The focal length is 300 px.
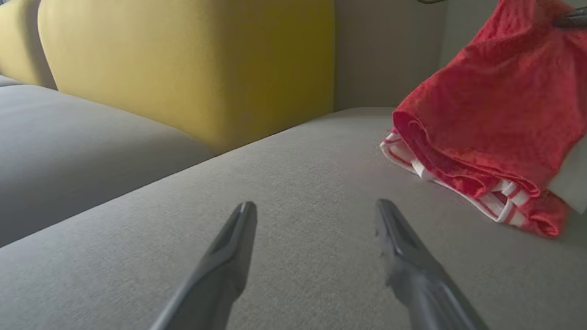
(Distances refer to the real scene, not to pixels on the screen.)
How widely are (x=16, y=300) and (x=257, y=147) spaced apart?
0.932 feet

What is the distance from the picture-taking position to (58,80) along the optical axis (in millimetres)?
1166

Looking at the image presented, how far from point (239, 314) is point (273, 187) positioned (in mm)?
139

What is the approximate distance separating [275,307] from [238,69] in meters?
0.473

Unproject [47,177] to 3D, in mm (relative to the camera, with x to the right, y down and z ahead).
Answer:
(-331, 17, 416)

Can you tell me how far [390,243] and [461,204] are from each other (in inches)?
8.01

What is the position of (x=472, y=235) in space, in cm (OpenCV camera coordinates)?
(13.3, 5.2, 21.0)

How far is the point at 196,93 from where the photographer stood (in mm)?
596

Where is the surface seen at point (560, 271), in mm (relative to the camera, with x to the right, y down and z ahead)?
(179, 71, 180)

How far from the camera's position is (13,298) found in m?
0.179

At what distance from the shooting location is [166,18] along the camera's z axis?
584 millimetres

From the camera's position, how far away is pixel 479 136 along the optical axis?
10.05 inches

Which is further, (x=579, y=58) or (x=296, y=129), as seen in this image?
(x=296, y=129)

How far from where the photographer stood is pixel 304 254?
195mm

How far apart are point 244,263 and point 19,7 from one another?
5.634 feet

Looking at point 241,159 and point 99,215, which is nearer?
point 99,215

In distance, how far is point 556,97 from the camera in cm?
23.9

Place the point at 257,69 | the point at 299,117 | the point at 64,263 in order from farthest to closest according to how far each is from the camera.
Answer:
the point at 299,117 → the point at 257,69 → the point at 64,263

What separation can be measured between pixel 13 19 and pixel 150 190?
1517mm

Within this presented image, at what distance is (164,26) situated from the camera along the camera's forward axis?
1.960 feet

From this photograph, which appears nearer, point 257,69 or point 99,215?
point 99,215

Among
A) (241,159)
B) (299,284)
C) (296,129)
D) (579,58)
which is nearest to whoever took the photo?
(299,284)

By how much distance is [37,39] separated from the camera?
1247mm
